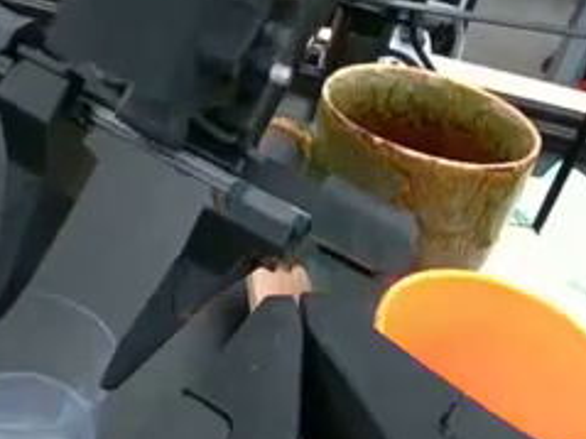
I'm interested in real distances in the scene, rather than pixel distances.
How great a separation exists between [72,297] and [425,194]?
0.216m

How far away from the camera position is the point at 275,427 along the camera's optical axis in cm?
6.8

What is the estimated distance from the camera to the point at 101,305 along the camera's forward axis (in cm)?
44.5

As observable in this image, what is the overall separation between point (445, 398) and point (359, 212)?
0.576ft

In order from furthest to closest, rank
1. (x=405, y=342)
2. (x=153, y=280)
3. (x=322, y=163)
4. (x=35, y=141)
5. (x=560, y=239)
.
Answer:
(x=560, y=239) → (x=153, y=280) → (x=322, y=163) → (x=405, y=342) → (x=35, y=141)

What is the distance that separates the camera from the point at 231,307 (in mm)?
469

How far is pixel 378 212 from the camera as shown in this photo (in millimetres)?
248

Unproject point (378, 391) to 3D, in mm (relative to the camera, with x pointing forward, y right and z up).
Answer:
(76, 8, -16)

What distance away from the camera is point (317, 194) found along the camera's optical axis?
25.8 cm

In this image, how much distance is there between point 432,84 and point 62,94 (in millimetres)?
215

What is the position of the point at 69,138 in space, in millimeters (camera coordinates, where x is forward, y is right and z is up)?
(272, -79, 29)

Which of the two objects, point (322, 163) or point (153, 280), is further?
point (153, 280)

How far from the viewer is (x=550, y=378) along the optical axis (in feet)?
0.991

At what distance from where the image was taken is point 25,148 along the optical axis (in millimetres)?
264

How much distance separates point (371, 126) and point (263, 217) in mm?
171

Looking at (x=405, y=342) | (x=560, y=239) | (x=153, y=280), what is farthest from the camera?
(x=560, y=239)

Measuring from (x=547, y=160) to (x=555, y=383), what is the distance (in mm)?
492

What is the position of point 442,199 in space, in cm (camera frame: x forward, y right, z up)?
(33.9, 6.2, 0.9)

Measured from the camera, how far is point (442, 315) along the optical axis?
0.309 metres

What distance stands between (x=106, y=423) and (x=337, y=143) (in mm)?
174

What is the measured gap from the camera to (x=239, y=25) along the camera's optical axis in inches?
8.27

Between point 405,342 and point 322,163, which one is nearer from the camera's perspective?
point 405,342
